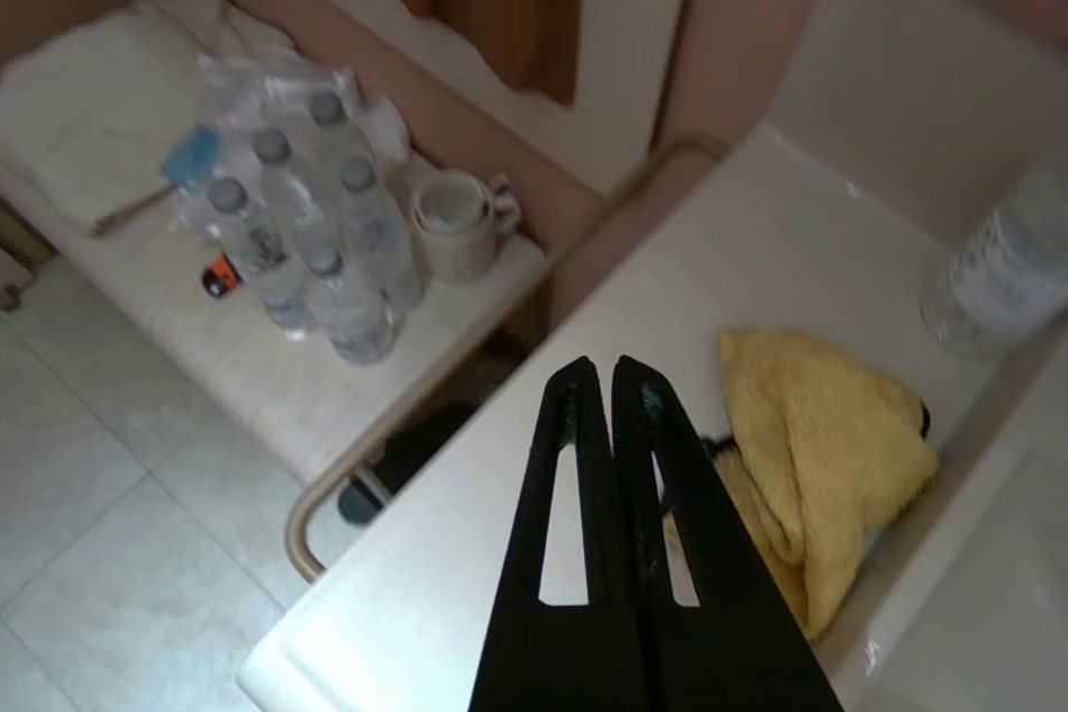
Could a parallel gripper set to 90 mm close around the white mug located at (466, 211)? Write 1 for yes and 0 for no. 0
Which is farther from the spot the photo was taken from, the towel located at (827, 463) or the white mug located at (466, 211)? The white mug, I'd say.
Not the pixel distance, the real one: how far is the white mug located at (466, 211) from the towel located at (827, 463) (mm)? roughly 602 mm
